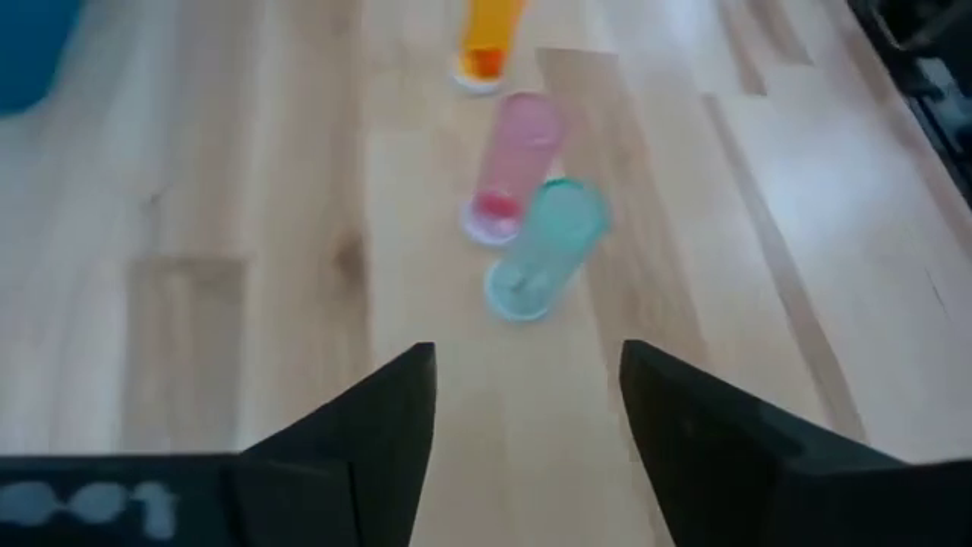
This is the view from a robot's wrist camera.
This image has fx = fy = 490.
What 3D move, in the hand's own frame, puts the fingertips on the green bottle, in inches?
Answer:
0.3 inches to the right, 0.5 inches up, 1.7 inches forward
